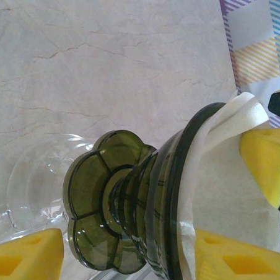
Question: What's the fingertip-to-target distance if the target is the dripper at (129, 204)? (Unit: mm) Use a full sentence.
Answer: From the fingertips, the distance to the dripper at (129, 204) comes to 35 mm.

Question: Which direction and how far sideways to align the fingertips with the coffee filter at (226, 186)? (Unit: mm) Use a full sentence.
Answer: I need to move sideways to line up with the coffee filter at (226, 186), and the move is 58 mm to the right.

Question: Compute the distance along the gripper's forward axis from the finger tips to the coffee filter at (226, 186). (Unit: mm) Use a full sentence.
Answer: Looking down the gripper's axis, the fingertips are behind the coffee filter at (226, 186) by 43 mm.

